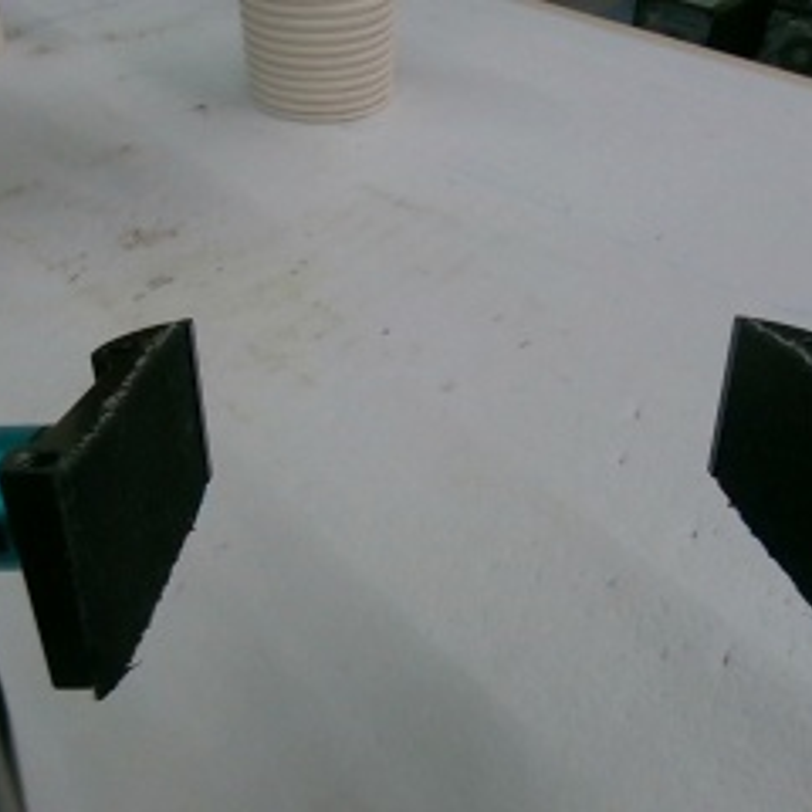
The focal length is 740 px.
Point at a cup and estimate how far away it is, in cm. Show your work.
Pixel: (316, 42)
Edge pixels: (248, 60), (394, 60)
Apparent size = 394 − 248 = 146 px
Actual size ≈ 6.8 cm
Depth = focal length × actual size ÷ apparent size = 740 × 6.8 ÷ 146 = 34.5 cm
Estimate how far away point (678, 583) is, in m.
0.175
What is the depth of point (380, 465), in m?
0.199
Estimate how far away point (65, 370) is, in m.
0.224
